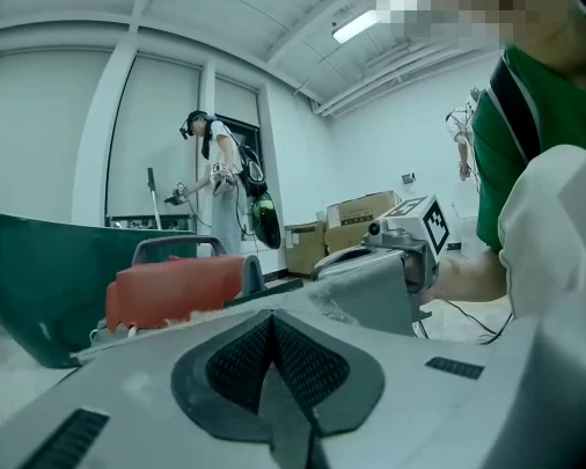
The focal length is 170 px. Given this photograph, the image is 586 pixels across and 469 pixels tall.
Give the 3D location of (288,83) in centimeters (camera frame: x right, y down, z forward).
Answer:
(0.7, -224.8, 211.1)

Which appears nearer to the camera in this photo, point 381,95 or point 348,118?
point 381,95

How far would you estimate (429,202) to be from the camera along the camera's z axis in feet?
0.65

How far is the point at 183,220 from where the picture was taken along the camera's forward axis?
1383 mm

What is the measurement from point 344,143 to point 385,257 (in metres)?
3.15

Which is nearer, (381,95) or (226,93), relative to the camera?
(226,93)

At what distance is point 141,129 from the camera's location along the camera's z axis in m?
1.05

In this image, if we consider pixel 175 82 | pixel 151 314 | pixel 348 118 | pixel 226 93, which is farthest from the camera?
pixel 348 118

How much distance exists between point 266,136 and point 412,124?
2.13 meters

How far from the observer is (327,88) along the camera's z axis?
2.33 metres

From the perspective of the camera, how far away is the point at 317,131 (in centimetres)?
265.1

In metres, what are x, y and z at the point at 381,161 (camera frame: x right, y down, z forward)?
(1.373, -1.088, 2.447)

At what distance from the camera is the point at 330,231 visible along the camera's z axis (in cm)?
142.9

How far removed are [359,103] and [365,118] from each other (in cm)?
28.7

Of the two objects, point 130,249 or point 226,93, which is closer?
point 130,249

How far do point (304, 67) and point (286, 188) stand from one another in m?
1.83

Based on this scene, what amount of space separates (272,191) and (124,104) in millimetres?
1796

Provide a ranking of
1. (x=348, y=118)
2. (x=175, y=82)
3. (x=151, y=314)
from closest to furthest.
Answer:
(x=151, y=314), (x=175, y=82), (x=348, y=118)

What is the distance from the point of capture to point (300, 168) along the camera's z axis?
221.2cm

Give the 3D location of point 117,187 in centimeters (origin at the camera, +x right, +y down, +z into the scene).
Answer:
(-137.0, -36.7, 94.3)

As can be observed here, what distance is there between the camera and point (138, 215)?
3.555 ft

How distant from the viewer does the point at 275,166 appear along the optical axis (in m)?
1.95

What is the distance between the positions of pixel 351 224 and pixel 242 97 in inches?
84.13
